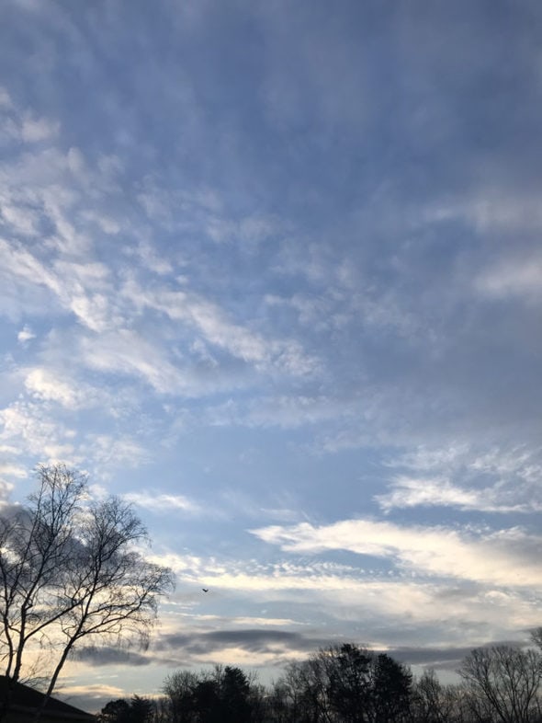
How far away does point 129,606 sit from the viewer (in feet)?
103

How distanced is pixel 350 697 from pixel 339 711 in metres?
3.06

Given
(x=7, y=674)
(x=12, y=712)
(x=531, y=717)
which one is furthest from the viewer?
(x=531, y=717)

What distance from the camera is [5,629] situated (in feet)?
89.5

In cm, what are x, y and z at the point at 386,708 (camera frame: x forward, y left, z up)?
(7756, -1814, -5458)

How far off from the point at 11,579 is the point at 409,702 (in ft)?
253

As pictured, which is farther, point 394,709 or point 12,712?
point 394,709

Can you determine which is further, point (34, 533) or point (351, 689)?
point (351, 689)

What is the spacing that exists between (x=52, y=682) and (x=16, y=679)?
295 cm

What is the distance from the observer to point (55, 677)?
2902 cm

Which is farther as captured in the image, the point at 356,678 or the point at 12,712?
the point at 356,678

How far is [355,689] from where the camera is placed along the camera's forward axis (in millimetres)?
77750

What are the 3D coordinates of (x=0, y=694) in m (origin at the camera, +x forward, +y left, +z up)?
(35.62, 19.56, -24.07)

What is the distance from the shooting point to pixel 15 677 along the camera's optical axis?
2633cm

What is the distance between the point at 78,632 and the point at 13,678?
4592 mm

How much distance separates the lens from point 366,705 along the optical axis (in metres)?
76.9

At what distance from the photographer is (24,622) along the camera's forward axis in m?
27.5

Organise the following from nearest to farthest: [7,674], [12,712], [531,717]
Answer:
[7,674] < [12,712] < [531,717]

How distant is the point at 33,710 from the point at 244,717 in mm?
42903

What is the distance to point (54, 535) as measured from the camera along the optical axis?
29.8 m

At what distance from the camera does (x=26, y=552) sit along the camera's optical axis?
28.7 meters

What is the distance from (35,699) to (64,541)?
3337cm

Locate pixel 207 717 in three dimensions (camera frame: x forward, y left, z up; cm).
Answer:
(7675, 994, -5543)
